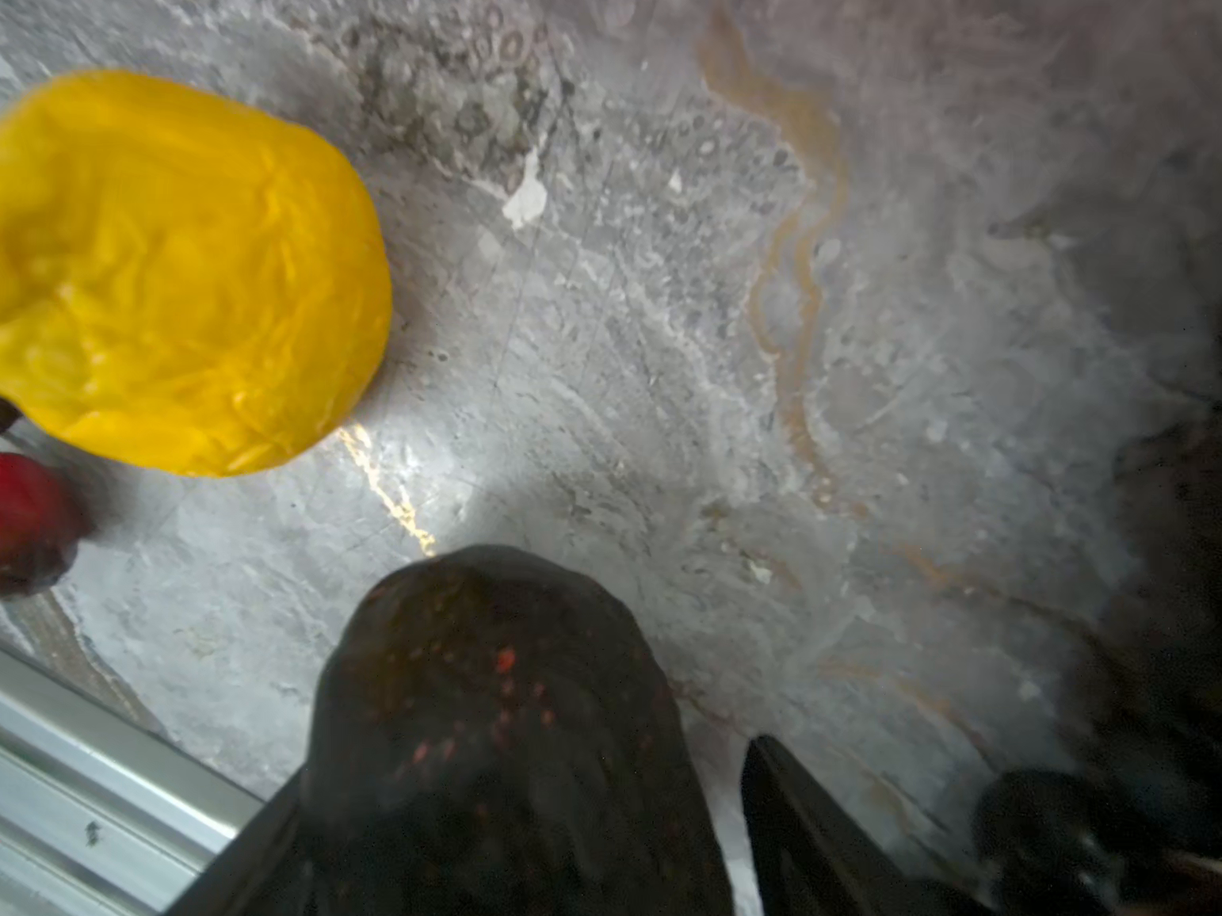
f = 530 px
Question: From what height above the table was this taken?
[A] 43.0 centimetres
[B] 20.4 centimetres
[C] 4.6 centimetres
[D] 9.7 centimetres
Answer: [D]

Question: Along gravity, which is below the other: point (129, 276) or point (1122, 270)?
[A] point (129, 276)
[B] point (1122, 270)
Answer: [B]

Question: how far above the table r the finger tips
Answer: 1.7 centimetres.

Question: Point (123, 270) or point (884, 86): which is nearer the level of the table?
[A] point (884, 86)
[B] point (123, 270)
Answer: [A]

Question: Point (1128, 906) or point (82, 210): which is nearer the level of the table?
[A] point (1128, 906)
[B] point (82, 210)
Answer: [A]

